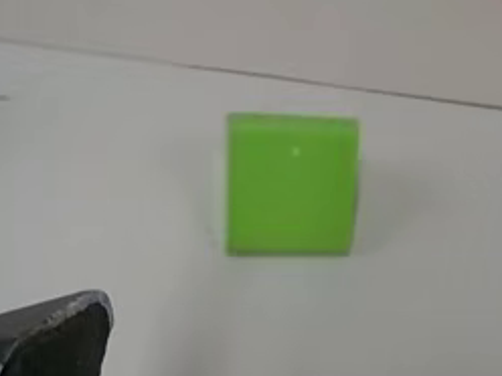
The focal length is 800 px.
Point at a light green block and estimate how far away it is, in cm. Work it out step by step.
Location: (294, 164)
Endpoints: (227, 183), (357, 183)
Span in the image = 357 - 227 = 130 px
Physical span ≈ 2.9 cm
Distance = focal length * physical span / span in the image = 800 * 2.9 / 130 = 17.8 cm
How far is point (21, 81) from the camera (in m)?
0.223
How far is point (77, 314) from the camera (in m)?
0.093
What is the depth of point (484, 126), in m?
0.230
